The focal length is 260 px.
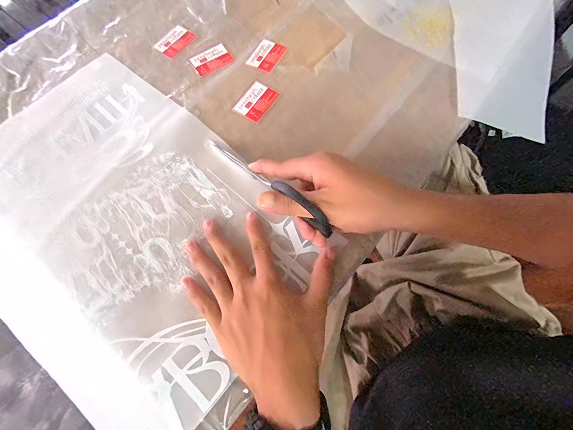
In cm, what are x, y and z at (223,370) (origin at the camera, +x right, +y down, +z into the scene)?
(-5.9, 14.5, 24.6)

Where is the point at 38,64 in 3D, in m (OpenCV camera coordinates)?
(-0.342, -0.208, 0.365)

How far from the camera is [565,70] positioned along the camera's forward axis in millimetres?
713

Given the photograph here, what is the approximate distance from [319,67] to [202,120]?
0.555 feet

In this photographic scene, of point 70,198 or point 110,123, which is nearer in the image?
point 70,198

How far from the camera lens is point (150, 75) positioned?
0.35 m

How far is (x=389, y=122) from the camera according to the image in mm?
323

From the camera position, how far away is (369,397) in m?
0.39

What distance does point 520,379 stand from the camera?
332 millimetres

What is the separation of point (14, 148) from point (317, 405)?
0.43 meters

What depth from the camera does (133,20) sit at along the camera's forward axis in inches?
15.47

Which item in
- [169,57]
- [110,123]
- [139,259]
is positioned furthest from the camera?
[169,57]

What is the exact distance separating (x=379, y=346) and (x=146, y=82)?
0.52 m

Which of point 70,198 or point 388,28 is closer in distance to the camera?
point 70,198

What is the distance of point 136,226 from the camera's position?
0.29 m

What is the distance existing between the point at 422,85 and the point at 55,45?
0.51m

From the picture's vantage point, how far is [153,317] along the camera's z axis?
26.3 centimetres

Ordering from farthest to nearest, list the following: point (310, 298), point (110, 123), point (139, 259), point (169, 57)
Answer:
point (169, 57) → point (110, 123) → point (139, 259) → point (310, 298)

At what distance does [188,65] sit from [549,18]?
1.630 ft

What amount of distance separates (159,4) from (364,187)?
436 millimetres

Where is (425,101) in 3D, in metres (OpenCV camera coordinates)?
(0.173, -0.141, 0.329)

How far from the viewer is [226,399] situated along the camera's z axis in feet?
0.79

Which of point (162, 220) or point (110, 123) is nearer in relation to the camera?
point (162, 220)
